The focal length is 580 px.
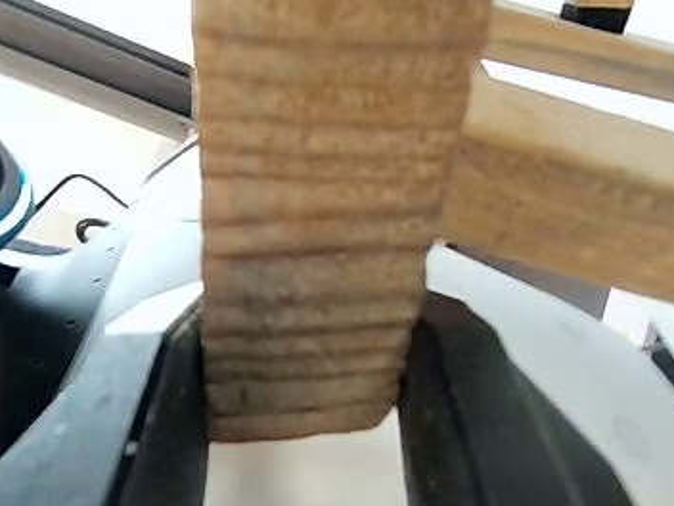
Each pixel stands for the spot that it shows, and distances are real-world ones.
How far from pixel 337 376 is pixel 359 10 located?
4.9cm

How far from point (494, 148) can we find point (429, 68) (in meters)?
0.027

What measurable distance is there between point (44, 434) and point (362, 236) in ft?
0.142

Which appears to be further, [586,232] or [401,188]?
[586,232]

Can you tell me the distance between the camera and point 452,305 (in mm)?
84

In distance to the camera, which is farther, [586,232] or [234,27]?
[586,232]

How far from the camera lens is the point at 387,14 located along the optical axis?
0.067 m

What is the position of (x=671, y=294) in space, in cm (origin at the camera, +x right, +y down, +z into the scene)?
(6.1, 0.8, 10.7)

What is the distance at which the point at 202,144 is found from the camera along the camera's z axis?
0.231 feet

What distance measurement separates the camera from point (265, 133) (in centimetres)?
7.0

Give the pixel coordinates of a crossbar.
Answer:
(640, 58)

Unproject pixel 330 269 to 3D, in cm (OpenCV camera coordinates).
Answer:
(-0.1, 0.2, 7.7)

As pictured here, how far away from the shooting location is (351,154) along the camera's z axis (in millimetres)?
72

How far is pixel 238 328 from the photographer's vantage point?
0.079 metres

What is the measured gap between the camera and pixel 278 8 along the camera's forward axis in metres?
0.066

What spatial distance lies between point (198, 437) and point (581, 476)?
0.049m

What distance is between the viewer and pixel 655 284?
0.106 m
